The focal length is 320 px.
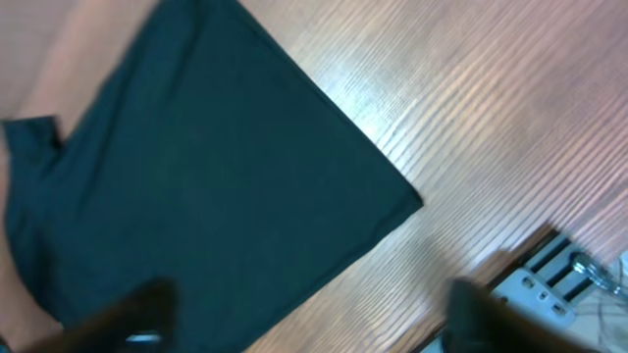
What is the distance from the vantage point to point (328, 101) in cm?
40.9

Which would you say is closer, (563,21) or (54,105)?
(563,21)

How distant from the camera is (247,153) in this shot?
0.45 metres

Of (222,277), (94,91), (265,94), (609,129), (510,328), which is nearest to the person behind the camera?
(510,328)

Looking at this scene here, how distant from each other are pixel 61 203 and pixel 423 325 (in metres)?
0.63

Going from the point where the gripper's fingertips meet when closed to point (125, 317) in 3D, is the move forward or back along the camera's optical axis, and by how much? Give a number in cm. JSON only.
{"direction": "back", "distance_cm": 2.4}

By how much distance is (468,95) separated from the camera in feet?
1.17

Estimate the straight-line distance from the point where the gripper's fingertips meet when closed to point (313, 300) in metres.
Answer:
0.35

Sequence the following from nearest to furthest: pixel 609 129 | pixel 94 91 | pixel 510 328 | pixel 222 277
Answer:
pixel 510 328 → pixel 609 129 → pixel 222 277 → pixel 94 91

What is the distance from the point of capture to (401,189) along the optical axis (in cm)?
38.3

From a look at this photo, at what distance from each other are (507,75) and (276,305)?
15.84 inches

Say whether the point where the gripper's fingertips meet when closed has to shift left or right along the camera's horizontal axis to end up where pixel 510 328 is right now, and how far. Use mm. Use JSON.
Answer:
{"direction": "right", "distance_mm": 42}

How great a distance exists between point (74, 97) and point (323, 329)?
564mm

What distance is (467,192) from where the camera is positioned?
1.185ft

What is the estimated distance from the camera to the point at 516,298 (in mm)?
336

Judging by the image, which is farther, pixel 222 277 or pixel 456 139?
pixel 222 277

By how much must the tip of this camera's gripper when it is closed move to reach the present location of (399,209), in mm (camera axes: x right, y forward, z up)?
(107, 290, -6)

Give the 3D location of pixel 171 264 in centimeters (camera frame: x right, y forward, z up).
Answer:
(-21.9, 49.5, -13.9)

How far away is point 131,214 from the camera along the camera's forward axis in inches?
20.40

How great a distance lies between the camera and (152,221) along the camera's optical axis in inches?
19.86

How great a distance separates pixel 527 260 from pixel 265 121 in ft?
1.16

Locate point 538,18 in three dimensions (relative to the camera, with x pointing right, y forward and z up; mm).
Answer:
(240, 333, 166)

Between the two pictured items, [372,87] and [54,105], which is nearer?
[372,87]

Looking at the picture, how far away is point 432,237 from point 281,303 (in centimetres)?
22.1

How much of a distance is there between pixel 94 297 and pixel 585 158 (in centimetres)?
73.7

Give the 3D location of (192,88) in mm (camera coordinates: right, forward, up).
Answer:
(-177, 473, 129)

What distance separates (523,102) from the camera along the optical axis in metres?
0.34
